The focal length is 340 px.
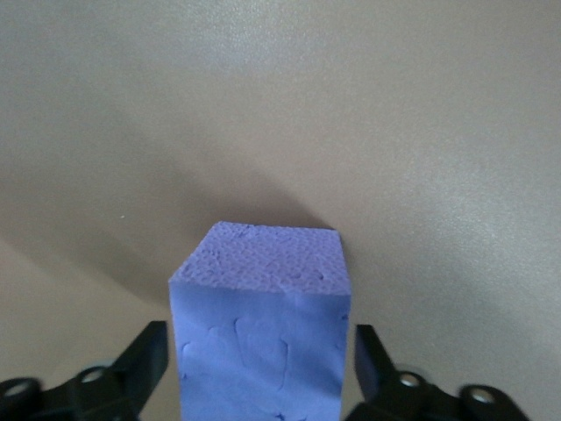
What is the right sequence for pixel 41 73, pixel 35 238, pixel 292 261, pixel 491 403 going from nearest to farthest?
pixel 491 403
pixel 292 261
pixel 41 73
pixel 35 238

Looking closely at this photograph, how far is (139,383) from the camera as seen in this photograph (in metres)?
0.123

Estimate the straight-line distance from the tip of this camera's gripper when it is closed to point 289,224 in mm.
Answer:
59

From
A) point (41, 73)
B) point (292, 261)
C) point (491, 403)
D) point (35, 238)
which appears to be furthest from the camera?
point (35, 238)

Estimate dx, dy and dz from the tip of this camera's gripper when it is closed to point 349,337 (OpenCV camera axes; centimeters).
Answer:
(4.5, 0.3, 1.5)

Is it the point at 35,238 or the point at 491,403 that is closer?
the point at 491,403

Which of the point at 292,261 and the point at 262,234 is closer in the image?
the point at 292,261

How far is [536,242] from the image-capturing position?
0.527 ft

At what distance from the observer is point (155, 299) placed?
0.180m

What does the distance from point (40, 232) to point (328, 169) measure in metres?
0.150

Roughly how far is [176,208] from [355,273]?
0.308 feet

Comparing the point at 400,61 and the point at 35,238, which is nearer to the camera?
the point at 400,61

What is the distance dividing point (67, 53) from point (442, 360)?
0.237m

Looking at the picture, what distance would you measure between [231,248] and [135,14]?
4.23 inches

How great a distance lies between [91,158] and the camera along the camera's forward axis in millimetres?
161

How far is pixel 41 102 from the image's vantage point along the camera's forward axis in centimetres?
15.5

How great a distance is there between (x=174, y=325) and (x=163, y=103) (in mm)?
98

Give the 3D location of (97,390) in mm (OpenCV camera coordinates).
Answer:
(-54, 52, 99)

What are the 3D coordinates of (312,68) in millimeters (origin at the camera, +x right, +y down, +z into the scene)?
(13, -62, 145)

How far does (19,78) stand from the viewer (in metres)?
0.153

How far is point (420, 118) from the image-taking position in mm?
148

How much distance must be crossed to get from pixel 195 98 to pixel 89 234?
0.089 m

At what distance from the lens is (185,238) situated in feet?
0.557

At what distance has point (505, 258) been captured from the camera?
0.164m

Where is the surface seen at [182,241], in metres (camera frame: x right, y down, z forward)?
(-0.050, 0.014, 0.170)

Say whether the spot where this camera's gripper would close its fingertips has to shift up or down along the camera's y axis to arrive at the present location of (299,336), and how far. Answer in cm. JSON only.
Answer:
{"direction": "up", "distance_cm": 2.2}

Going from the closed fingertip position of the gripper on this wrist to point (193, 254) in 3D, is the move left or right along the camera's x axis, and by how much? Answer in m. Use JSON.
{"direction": "left", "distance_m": 0.023}
